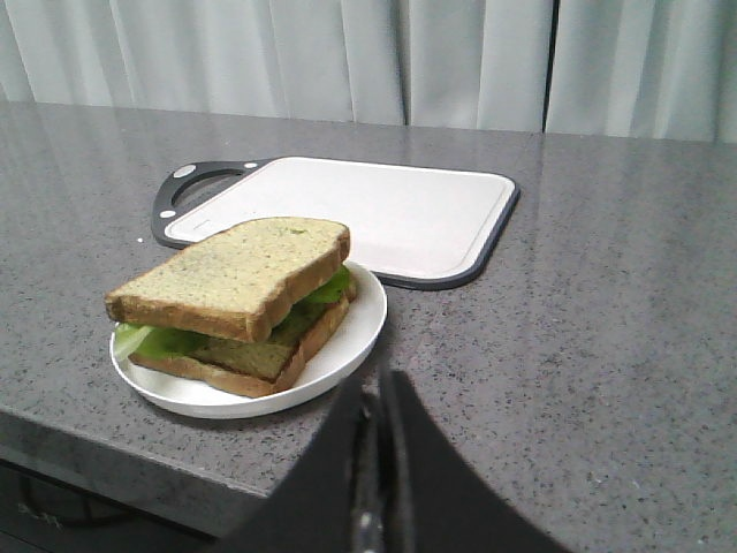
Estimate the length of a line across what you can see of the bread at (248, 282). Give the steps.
Real size ≈ 13.6 cm
Endpoints: (153, 325), (349, 238)
Size in pixels = √((349 - 153)² + (325 - 238)²) = 214 px
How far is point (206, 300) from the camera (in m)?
0.316
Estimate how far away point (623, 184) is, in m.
0.596
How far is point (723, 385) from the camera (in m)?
0.330
